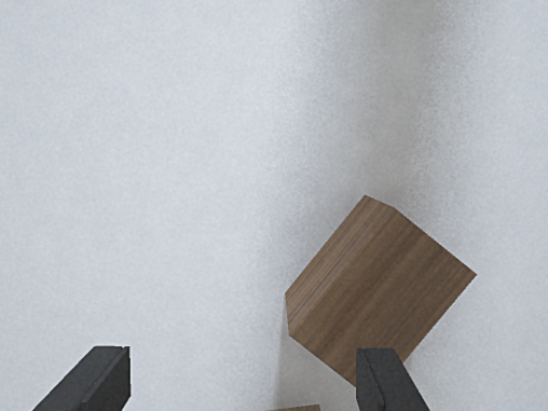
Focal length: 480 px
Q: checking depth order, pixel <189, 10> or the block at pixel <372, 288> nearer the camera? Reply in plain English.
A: That would be the block at pixel <372, 288>.
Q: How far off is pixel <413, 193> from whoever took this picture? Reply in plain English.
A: 19.7 centimetres from the camera.
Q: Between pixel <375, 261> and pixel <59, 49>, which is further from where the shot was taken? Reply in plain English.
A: That would be pixel <59, 49>.
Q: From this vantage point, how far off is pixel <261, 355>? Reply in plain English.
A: Depth: 20.4 centimetres.
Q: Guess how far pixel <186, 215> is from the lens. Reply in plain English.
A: 19.7 centimetres or so.
